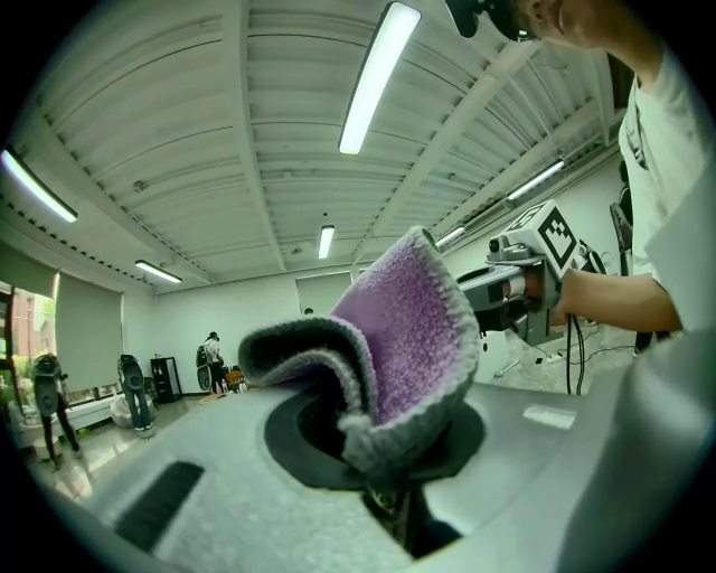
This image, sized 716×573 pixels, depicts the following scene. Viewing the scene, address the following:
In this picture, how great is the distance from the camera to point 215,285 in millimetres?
3523

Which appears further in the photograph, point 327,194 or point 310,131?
point 327,194

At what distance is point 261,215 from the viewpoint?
1922mm

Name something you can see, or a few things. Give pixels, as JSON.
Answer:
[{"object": "cloth", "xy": [408, 335]}]

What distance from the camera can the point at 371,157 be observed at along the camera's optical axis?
172.3 cm

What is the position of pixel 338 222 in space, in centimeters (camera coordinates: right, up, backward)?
(-45.1, 109.2, -294.0)

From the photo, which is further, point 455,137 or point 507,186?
point 507,186

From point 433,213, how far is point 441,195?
646mm

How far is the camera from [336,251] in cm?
416.9

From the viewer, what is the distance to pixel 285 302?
4.125 m

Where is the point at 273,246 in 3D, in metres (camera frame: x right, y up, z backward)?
(-1.603, 0.638, -2.779)

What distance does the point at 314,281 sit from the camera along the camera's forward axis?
4.567m

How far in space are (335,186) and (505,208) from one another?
3.735 m

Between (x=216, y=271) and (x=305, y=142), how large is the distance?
3.716 metres

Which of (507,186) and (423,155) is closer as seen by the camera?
(423,155)

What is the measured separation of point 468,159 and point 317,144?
207.6 centimetres

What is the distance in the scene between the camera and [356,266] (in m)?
4.988

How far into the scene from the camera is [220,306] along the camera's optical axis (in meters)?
3.478
